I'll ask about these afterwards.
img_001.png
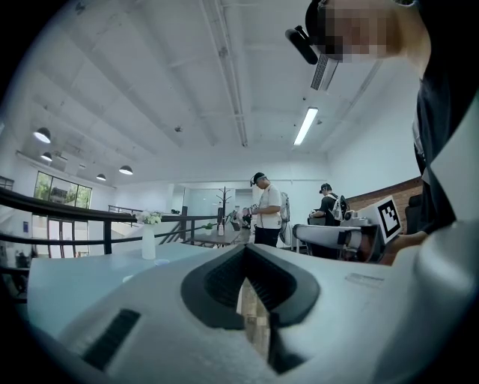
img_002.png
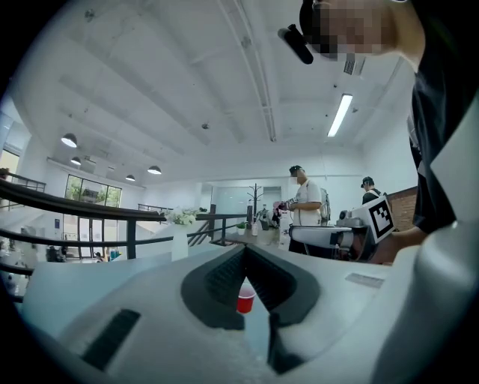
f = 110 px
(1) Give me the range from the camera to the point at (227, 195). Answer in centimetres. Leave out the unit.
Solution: 531
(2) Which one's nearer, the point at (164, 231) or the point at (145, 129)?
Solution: point at (164, 231)
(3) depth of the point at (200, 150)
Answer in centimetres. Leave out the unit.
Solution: 442
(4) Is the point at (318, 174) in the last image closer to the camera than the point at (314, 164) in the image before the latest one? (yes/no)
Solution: Yes
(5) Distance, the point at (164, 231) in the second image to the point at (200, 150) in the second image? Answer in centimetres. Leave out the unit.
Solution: 342
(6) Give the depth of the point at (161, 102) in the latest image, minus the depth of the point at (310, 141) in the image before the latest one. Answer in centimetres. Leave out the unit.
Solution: -110
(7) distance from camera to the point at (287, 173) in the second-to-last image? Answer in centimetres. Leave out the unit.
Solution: 352
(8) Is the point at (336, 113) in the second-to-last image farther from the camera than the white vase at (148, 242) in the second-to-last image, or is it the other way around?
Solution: point at (336, 113) in the second-to-last image
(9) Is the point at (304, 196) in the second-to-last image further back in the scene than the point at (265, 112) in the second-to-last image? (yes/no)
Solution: Yes
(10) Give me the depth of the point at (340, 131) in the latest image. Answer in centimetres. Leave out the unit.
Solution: 240
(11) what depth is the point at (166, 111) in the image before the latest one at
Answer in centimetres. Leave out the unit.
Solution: 232
